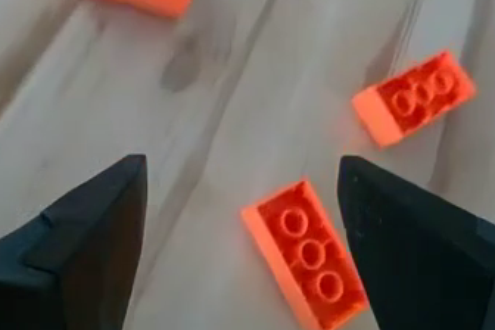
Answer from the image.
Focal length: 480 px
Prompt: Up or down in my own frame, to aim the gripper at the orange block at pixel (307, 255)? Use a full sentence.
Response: In the tool frame, pointing straight at the orange block at pixel (307, 255) requires the gripper to move down.

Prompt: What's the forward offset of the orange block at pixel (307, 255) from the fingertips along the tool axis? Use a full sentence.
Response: The forward distance from the fingertips along the approach axis to the orange block at pixel (307, 255) is 9 centimeters.

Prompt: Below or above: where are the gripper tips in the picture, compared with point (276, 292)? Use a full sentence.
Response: In the picture, the gripper tips are above point (276, 292).

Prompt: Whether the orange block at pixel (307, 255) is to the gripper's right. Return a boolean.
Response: true

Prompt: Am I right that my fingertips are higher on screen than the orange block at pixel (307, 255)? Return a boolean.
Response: True.

